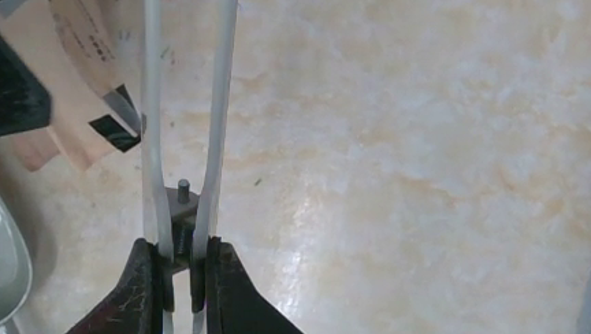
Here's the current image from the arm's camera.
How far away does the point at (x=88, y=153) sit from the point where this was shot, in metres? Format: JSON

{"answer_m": 0.292}

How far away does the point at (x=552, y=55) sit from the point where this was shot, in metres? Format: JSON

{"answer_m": 0.480}

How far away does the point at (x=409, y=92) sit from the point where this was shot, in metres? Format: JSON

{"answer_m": 0.463}

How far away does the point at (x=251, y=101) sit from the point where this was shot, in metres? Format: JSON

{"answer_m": 0.443}

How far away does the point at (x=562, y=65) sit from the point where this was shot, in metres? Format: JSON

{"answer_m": 0.482}

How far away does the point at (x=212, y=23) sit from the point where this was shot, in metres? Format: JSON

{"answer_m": 0.435}

